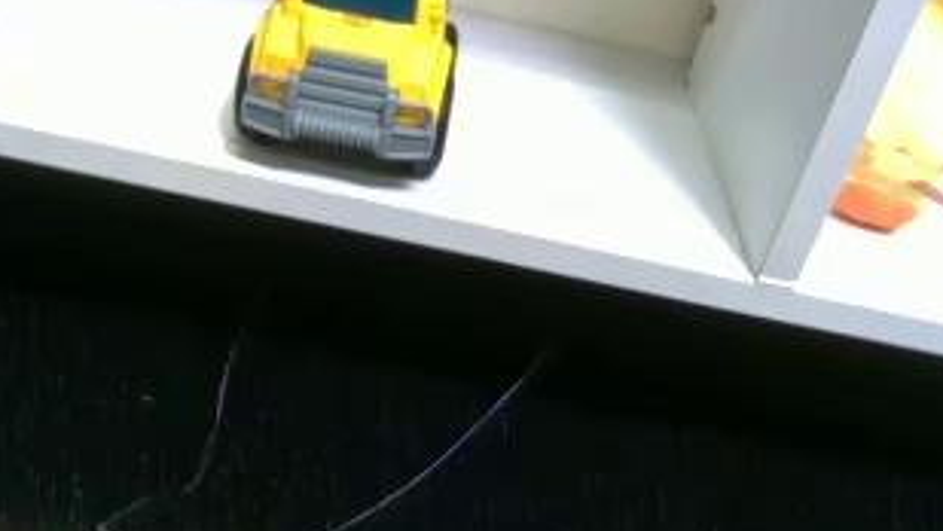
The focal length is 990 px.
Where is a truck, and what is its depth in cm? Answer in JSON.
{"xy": [346, 68], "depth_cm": 27.4}
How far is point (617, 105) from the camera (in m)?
0.393
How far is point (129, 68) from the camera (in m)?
0.331
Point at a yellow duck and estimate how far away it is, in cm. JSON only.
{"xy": [938, 120], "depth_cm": 34.9}
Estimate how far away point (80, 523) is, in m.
0.288
